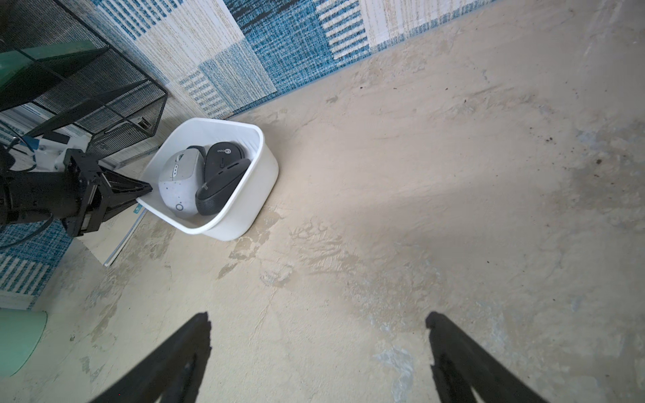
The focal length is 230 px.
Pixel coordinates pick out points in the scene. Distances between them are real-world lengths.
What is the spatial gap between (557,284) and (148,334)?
475 mm

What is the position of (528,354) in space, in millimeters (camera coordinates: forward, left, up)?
(162, -150, -104)

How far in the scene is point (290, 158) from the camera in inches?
14.92

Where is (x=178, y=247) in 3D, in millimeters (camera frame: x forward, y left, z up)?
(397, 246, -79)

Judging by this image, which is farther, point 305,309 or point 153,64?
point 153,64

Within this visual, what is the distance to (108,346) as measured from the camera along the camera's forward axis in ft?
1.17

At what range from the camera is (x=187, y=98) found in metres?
0.55

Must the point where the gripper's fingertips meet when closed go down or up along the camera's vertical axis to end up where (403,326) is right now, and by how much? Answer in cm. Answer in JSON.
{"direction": "down", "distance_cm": 5.5}

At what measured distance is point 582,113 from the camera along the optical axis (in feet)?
0.72

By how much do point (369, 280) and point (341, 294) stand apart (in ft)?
0.10

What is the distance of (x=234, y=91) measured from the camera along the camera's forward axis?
52.7 centimetres

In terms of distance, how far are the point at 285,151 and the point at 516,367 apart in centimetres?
35.8

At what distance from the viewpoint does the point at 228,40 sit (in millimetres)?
444

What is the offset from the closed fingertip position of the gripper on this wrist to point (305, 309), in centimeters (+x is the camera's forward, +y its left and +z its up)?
(15.1, 1.5, -6.1)

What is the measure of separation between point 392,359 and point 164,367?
0.601ft

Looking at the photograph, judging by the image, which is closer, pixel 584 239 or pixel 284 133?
pixel 584 239

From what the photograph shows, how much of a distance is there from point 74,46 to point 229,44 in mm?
265

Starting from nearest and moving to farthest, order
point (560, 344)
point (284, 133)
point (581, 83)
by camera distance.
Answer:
point (560, 344) < point (581, 83) < point (284, 133)

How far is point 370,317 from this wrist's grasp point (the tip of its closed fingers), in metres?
0.14

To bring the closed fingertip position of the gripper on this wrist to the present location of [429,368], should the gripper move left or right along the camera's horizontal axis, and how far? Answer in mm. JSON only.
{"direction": "right", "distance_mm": 88}

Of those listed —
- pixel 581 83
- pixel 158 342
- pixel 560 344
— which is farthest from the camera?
pixel 158 342

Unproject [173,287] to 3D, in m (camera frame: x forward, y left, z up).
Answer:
(0.355, 0.228, -0.129)

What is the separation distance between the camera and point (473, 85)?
0.953 ft

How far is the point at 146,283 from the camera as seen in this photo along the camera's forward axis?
0.39 m

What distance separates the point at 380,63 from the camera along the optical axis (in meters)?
0.40

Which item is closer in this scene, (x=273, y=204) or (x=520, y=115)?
(x=520, y=115)

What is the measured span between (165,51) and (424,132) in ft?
1.72
